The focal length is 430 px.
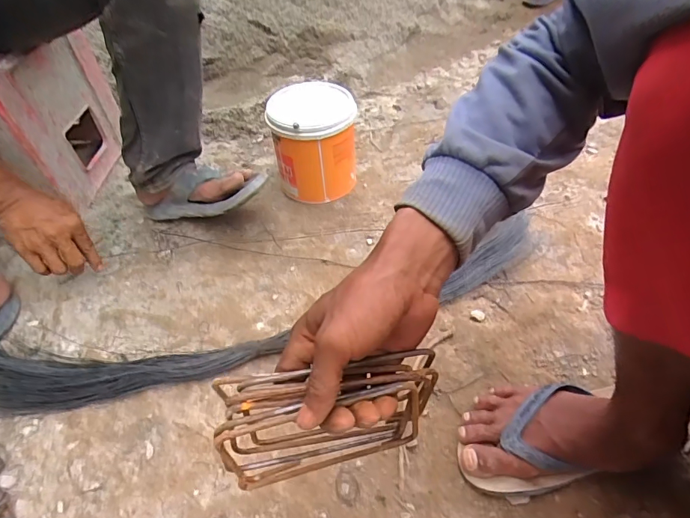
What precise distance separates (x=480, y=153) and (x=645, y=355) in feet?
0.733

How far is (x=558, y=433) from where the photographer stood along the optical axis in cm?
44.6

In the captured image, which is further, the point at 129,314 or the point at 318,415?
the point at 129,314

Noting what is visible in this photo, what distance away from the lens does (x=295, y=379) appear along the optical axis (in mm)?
302

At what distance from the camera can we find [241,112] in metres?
1.045

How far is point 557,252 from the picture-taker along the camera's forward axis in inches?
27.67

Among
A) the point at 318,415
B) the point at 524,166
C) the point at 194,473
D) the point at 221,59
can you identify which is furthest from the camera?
the point at 221,59

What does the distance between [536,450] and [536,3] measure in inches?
61.80

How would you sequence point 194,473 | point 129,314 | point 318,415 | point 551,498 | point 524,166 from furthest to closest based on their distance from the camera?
point 129,314 > point 194,473 > point 551,498 > point 524,166 > point 318,415

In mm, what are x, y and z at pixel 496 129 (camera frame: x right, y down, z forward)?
(110, -94, 312)

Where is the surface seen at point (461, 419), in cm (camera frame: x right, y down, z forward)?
(14.1, 19.4, 51.9)

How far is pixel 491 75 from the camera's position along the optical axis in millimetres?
324

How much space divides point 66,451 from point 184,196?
0.422 m

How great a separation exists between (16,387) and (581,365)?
2.513 feet

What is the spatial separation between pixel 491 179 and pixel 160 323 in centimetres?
54.3

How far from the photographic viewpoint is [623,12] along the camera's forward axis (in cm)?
23.2

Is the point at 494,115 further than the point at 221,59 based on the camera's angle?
No

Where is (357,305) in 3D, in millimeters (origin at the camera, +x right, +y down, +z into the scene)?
(8, 29, 265)

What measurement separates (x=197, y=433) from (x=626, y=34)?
567 millimetres

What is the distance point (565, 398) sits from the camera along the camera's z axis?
0.484 metres

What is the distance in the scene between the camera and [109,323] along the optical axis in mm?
668

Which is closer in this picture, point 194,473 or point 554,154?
point 554,154

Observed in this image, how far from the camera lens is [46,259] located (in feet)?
2.099
